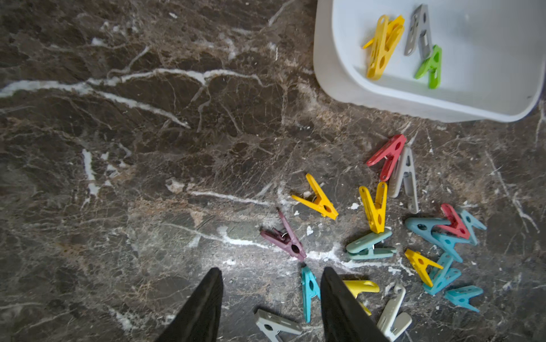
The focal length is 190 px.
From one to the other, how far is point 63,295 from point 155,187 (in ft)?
0.385

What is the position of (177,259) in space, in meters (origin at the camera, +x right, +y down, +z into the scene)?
(-0.092, 0.082, 0.190)

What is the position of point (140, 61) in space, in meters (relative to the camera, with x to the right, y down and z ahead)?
(-0.120, -0.094, 0.175)

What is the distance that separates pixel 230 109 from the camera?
194 mm

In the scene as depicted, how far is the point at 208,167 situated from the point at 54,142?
0.129 m

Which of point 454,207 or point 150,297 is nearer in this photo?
point 150,297

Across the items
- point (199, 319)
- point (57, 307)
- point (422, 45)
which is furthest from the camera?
point (422, 45)

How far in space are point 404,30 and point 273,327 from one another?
13.94 inches

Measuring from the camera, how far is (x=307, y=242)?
0.721ft

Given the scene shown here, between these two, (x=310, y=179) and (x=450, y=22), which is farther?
(x=450, y=22)

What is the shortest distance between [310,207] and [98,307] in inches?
8.82

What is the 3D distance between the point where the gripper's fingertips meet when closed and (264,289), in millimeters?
137

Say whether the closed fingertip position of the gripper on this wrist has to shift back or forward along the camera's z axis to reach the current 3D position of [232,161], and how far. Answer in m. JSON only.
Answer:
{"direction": "forward", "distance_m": 0.102}

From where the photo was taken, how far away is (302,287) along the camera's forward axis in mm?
219

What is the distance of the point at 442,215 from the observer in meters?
0.261

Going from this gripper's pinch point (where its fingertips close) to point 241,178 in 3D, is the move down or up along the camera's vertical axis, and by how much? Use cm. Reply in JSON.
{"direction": "up", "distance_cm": 4.3}

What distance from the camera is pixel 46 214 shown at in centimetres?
16.5

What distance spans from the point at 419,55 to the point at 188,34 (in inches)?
10.61

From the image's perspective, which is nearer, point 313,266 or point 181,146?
point 181,146

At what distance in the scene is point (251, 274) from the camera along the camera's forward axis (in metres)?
0.207

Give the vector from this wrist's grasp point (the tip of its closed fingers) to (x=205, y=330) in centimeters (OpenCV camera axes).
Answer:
(-2.5, 0.7, -2.1)

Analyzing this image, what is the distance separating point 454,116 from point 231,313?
30.7 centimetres

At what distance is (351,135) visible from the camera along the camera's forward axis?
226 mm

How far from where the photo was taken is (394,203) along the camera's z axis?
243 mm

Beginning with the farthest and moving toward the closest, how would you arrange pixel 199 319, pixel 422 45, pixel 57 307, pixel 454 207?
1. pixel 454 207
2. pixel 422 45
3. pixel 57 307
4. pixel 199 319

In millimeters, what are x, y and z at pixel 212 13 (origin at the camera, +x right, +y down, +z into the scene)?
(-57, -144, 187)

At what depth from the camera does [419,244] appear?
10.04 inches
